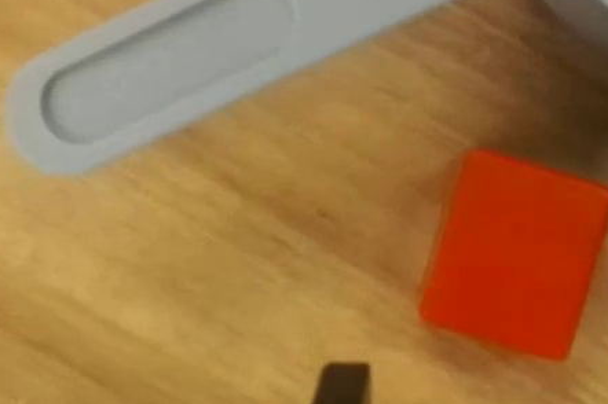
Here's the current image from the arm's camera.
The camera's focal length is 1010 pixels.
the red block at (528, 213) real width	2.8 centimeters
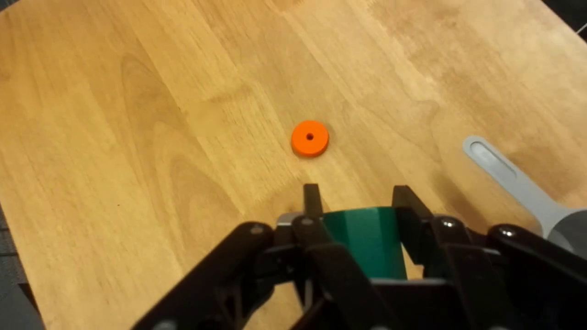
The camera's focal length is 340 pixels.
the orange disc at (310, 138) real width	3.7 centimeters
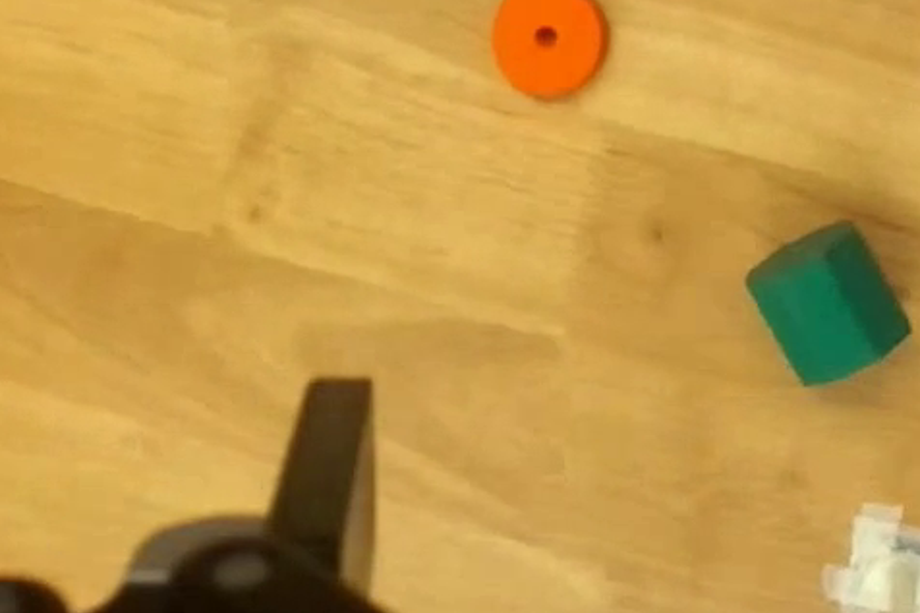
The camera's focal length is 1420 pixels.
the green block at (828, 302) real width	3.7 centimeters
